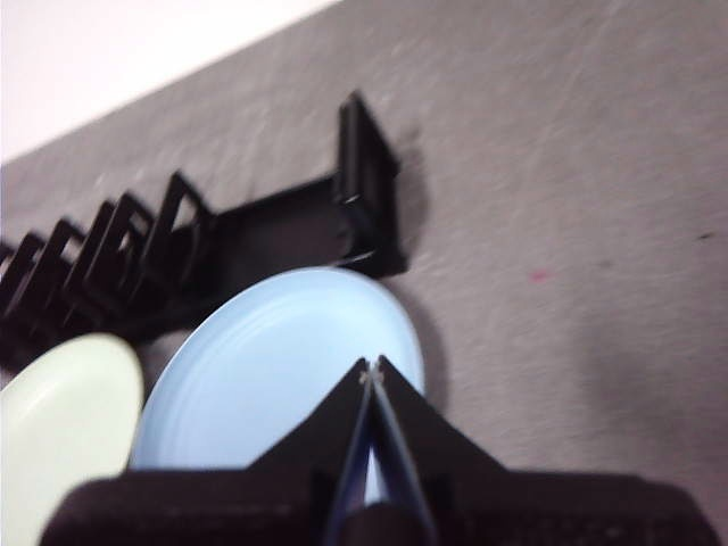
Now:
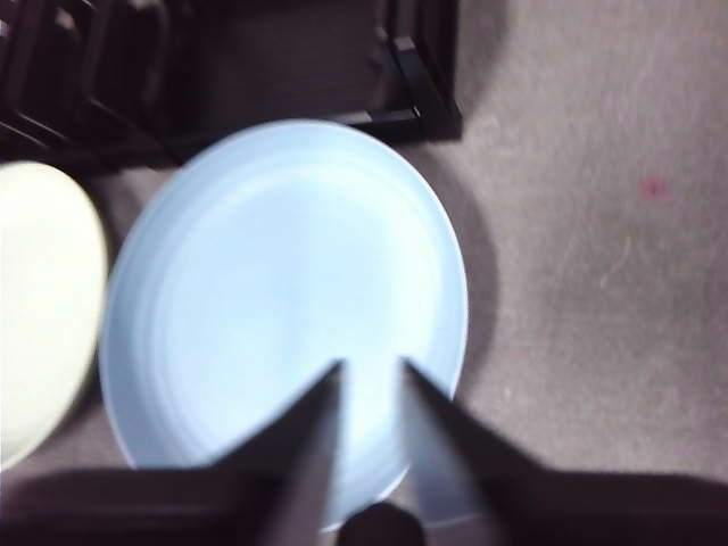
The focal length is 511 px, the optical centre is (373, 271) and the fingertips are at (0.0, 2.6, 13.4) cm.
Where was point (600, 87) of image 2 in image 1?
[491, 225]
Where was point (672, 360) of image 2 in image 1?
[576, 385]
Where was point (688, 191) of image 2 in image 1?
[561, 274]
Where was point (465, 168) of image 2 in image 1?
[413, 287]
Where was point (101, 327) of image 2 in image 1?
[133, 446]
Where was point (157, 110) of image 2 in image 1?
[188, 290]
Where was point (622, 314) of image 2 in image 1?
[535, 360]
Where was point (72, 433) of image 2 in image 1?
out of view
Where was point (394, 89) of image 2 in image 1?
[354, 241]
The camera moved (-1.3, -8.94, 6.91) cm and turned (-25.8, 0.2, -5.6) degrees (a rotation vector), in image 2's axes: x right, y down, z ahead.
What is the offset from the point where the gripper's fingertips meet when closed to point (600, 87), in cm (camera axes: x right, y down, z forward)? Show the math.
Match in image 1: (491, 225)
Lens distortion: small
Corrected for the turn = (491, 225) rotated by (25.8, -0.2, 5.6) degrees = (524, -20)
Shift in y = -20 - 87 = -107 px
Pixels from centre = -20 - 271 = -291 px
Depth = (focal length * move down - pixels from centre * move ahead) / shift = (511 * (-8.94) - (-291) * 6.91) / (-107) = (-4568.34 - (-2010.81)) / (-107) = -2557.53 / (-107) = 23.9 cm
Right of the camera = (x - centre x) * depth / focal length = (600 - 373) * 23.9 / 511 = 10.6 cm
Down from the camera = (y - centre y) * depth / focal length = (87 - 271) * 23.9 / 511 = -8.6 cm
From the fingertips = (right, down, depth) - fingertips = (10.6, -8.6, 23.9) - (0.0, 2.6, 13.4) = (10.6, -11.2, 10.5) cm
Between the fingers? no
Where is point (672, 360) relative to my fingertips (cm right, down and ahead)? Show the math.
Match in image 1: (576, 385)
Lens distortion: small
Corrected for the turn = (576, 385) rotated by (25.8, -0.2, 5.6) degrees = (572, 171)
Shift in y = 171 - 360 = -189 px
Pixels from centre = 171 - 271 = -100 px
Depth = (focal length * move down - pixels from centre * move ahead) / shift = (511 * (-8.94) - (-100) * 6.91) / (-189) = (-4568.34 - (-691)) / (-189) = -3877.34 / (-189) = 20.5 cm
Right of the camera = (x - centre x) * depth / focal length = (672 - 373) * 20.5 / 511 = 12.0 cm
Down from the camera = (y - centre y) * depth / focal length = (360 - 271) * 20.5 / 511 = 3.6 cm
From the fingertips = (right, down, depth) - fingertips = (12.0, 3.6, 20.5) - (0.0, 2.6, 13.4) = (12.0, 1.0, 7.1) cm
Between the fingers? no
